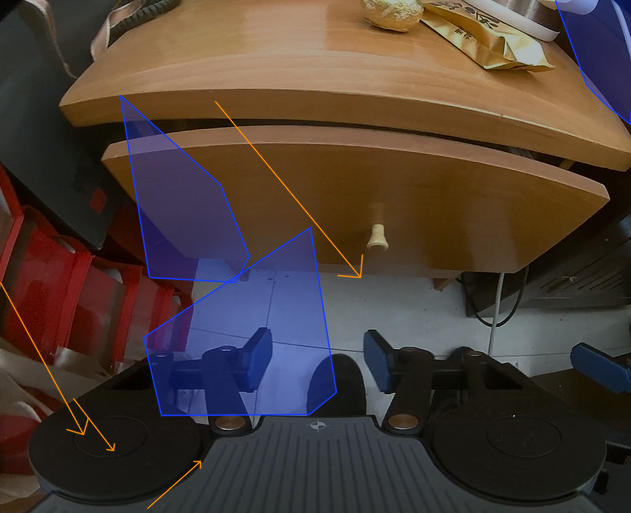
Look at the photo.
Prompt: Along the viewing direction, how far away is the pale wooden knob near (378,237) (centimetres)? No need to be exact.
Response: 21 cm

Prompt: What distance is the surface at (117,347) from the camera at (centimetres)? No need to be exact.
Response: 31 cm

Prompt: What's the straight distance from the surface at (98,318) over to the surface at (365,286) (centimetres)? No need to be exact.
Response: 46 cm

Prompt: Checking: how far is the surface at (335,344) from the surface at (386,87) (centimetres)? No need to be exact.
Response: 47 cm

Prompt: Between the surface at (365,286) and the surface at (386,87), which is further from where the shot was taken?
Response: the surface at (365,286)

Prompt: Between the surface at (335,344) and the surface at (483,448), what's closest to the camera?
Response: the surface at (483,448)

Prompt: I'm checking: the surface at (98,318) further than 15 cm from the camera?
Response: yes

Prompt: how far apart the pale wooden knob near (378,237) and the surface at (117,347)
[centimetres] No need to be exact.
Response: 35 cm

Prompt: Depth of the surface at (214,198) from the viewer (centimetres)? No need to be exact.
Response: 19 cm

